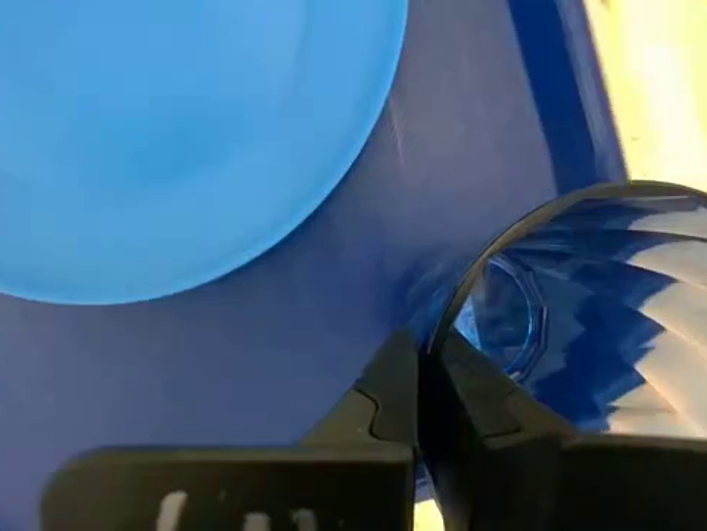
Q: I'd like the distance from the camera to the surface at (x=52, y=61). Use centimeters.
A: 19.9
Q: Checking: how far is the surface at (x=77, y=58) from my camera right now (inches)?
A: 7.8
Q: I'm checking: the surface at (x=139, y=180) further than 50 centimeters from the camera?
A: Nope
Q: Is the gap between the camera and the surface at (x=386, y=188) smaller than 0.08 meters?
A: Nope
